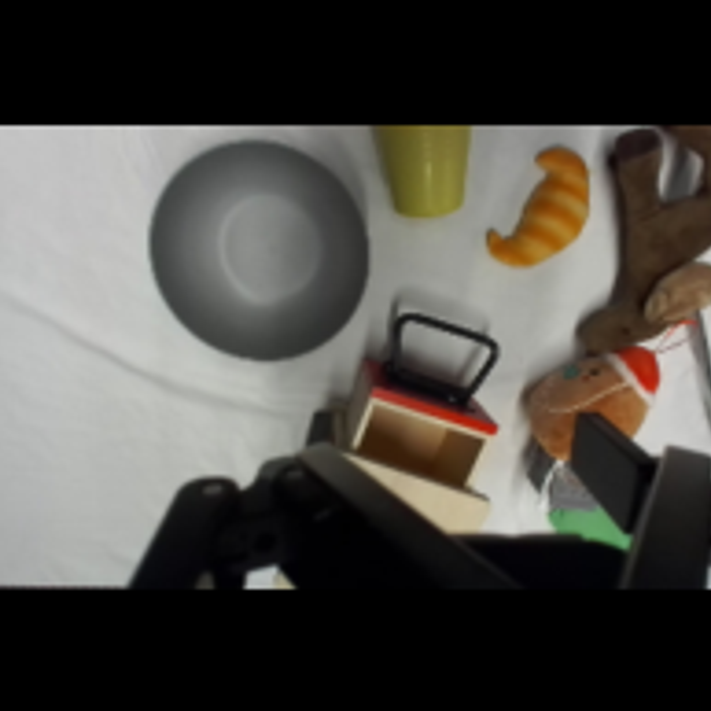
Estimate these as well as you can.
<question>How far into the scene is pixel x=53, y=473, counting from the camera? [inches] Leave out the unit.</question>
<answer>19.5</answer>
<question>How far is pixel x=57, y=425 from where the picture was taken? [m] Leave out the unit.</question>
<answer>0.478</answer>
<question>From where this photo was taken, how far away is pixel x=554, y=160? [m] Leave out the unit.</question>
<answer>0.401</answer>
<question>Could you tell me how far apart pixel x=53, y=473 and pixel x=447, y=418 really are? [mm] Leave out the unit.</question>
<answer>433</answer>
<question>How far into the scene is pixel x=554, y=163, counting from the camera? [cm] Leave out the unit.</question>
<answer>40.2</answer>
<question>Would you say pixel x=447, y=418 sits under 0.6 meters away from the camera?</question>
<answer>yes</answer>
